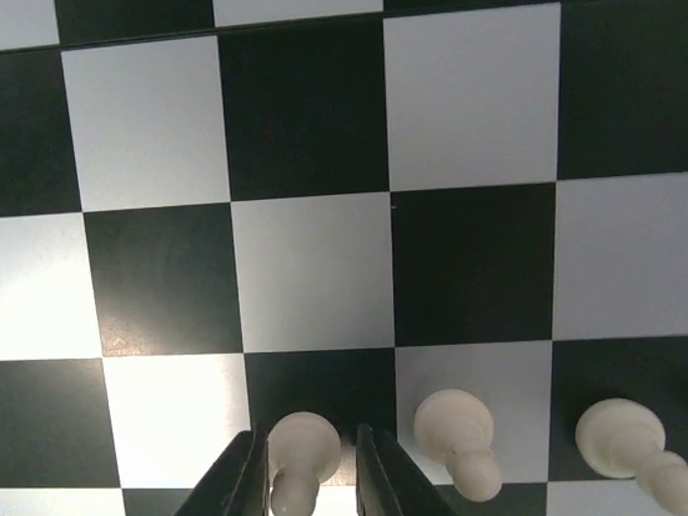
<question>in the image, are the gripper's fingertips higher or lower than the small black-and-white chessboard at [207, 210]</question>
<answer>lower</answer>
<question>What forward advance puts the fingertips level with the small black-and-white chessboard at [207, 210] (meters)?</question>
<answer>0.024 m</answer>
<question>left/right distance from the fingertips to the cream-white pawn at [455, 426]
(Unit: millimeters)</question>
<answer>27 mm to the right</answer>
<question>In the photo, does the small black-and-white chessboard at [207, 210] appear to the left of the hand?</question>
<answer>yes</answer>
